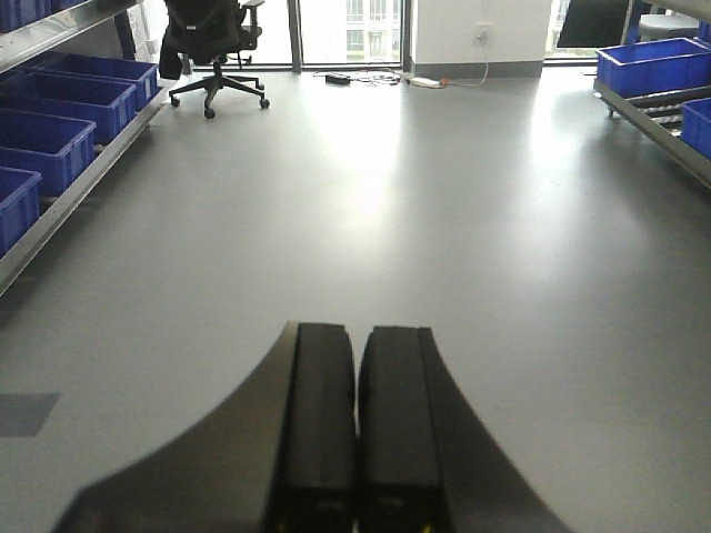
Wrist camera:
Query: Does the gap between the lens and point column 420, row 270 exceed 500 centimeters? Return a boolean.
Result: false
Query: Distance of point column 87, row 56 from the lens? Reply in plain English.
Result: The distance from the camera to point column 87, row 56 is 284 centimeters.
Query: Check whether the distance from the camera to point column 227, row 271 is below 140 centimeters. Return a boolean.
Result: false
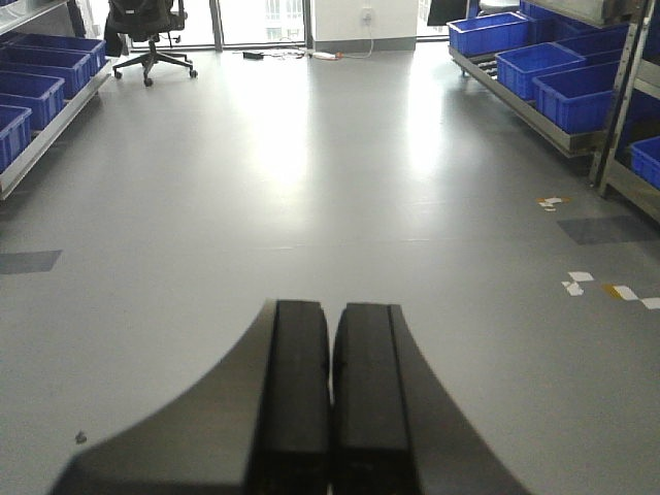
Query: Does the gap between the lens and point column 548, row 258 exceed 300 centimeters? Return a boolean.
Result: false
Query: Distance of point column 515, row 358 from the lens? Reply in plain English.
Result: The distance from the camera to point column 515, row 358 is 139 centimeters.
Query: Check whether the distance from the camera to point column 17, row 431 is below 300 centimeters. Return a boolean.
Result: true
